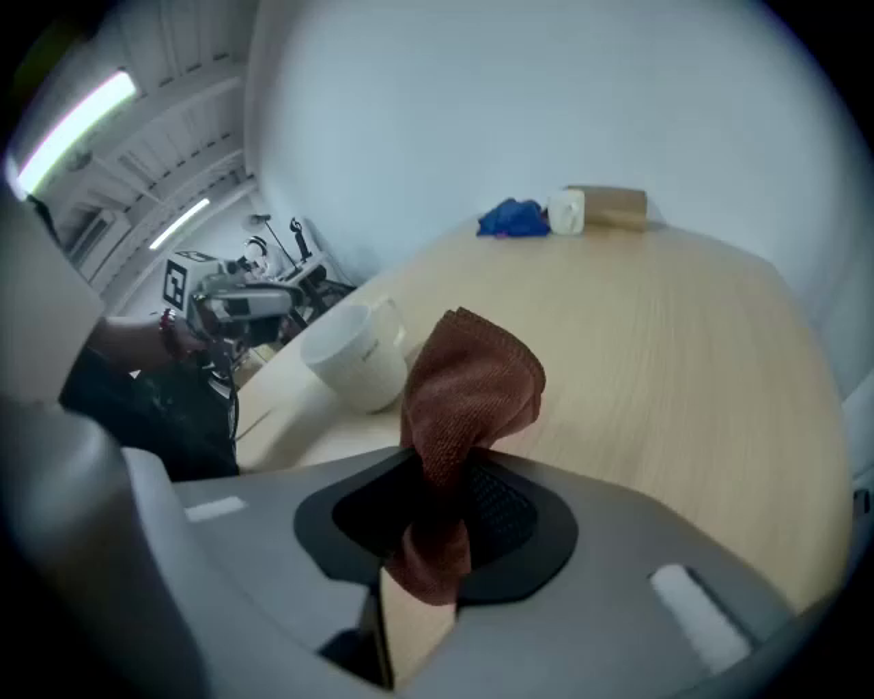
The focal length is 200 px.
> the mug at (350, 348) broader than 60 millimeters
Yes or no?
Yes.
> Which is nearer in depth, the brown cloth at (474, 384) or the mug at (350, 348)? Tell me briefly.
The brown cloth.
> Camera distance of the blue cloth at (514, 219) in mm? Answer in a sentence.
That's 448 millimeters.
